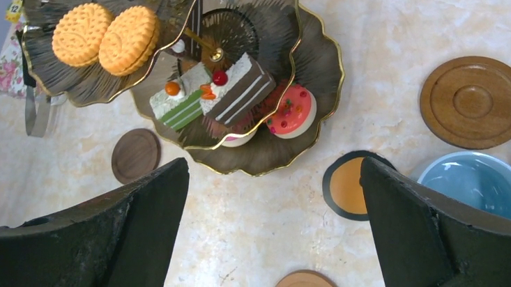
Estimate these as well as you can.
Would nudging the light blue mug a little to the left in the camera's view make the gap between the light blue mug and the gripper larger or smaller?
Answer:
smaller
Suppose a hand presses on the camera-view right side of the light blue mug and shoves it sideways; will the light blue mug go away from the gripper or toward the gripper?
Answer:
toward the gripper
